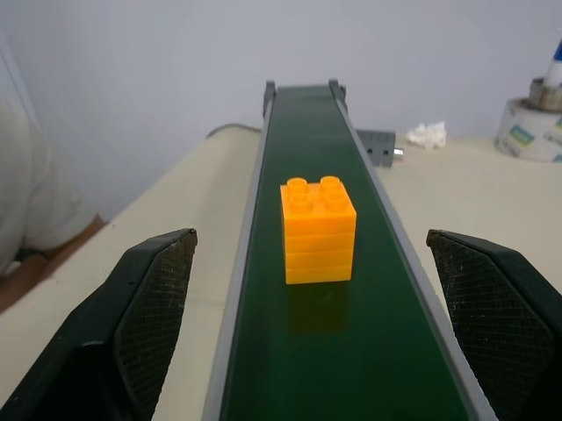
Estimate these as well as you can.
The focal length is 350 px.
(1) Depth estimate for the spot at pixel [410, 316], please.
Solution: 0.128 m.
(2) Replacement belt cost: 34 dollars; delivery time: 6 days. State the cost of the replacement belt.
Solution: The replacement belt costs 34 dollars.
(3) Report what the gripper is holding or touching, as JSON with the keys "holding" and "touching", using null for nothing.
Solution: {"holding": null, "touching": null}
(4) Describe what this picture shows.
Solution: A stack of orange toy bricks sits on a dark green conveyor belt on a pale table, with two black gripper fingers at the sides of the view.
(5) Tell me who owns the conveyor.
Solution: Can't tell from the photo.
